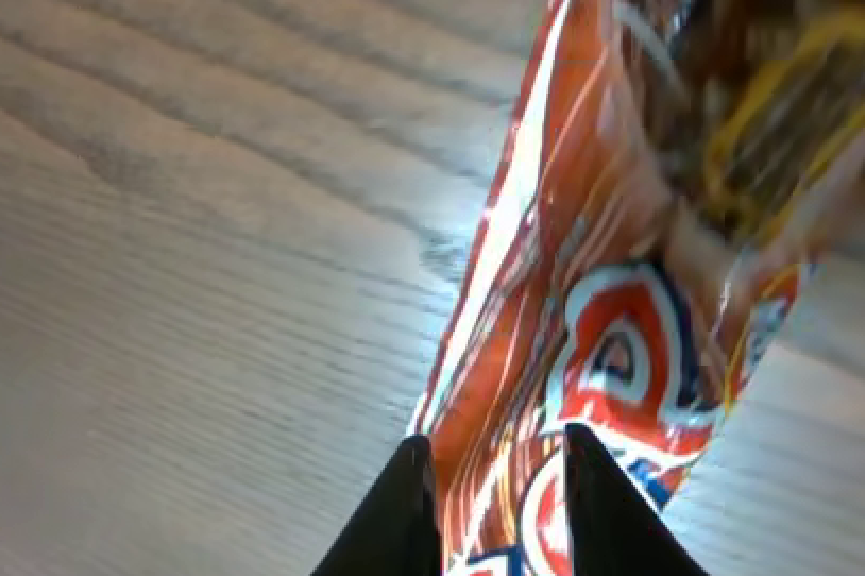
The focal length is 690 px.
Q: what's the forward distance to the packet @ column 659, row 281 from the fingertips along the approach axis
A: 10mm
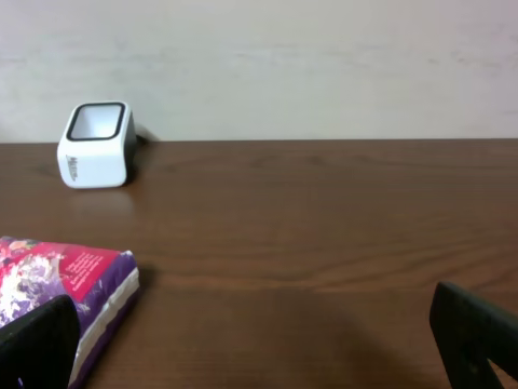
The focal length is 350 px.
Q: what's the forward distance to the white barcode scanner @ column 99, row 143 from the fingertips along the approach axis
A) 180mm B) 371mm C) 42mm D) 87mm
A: B)
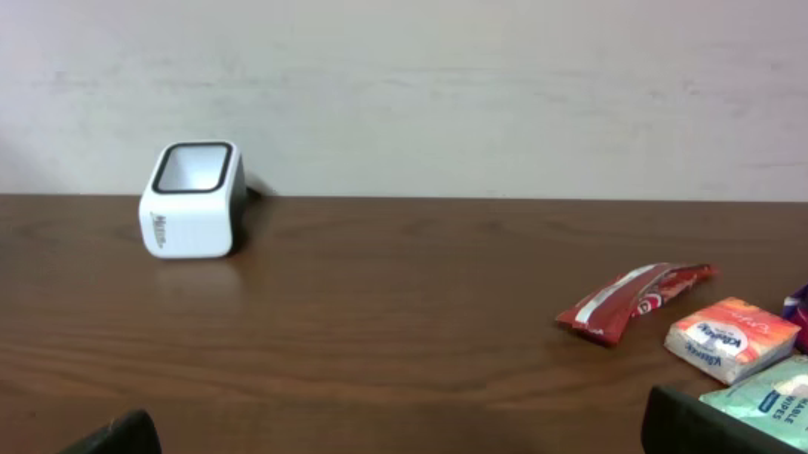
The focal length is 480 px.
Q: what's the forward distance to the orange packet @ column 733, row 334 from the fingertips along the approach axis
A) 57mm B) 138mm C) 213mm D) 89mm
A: C)
